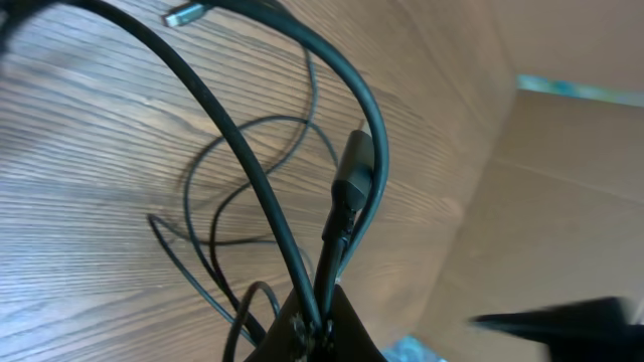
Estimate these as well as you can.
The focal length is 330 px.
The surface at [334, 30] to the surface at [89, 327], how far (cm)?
~35.9 cm
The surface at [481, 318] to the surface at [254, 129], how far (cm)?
~24.3 cm
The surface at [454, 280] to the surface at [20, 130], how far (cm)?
~102.3 cm
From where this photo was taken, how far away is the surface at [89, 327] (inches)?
~10.5 in
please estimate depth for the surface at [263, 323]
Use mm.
~435 mm
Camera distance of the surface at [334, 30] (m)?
~0.351 m
